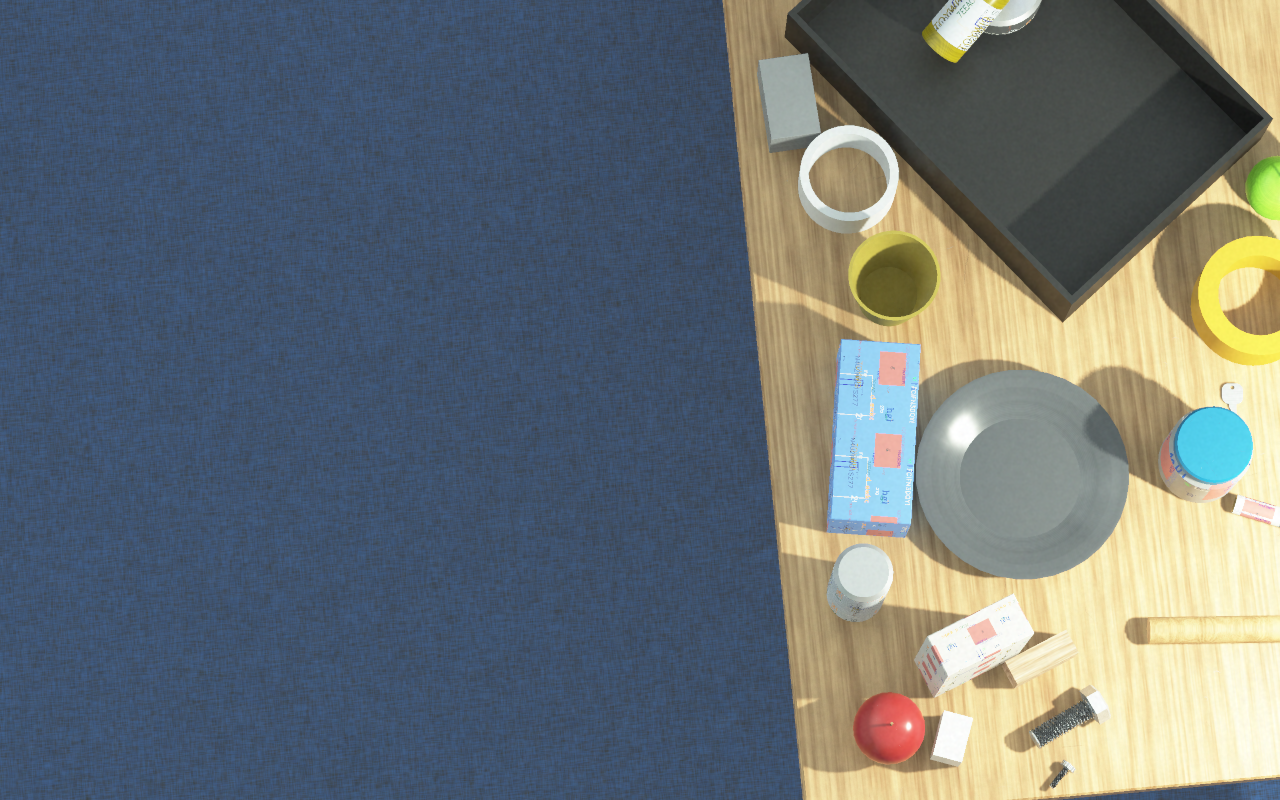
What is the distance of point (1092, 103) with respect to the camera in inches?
137.79

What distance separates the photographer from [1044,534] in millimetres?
3416

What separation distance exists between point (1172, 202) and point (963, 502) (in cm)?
35.1

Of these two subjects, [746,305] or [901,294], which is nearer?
[901,294]

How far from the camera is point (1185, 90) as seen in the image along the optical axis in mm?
3502

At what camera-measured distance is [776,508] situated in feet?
11.243

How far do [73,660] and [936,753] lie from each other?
123.2 centimetres

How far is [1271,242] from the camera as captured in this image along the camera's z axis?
3427 mm

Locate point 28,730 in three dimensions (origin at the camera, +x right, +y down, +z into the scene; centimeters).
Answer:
(-68.8, 37.2, 415.8)

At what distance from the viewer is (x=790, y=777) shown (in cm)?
414.7

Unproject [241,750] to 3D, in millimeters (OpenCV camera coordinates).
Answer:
(-448, 394, 4153)

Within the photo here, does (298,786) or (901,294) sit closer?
(901,294)

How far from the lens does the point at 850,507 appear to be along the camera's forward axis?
3.348m

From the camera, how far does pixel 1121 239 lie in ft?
11.397

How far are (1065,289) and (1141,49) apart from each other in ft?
0.901

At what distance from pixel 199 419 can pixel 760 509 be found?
2.131 feet
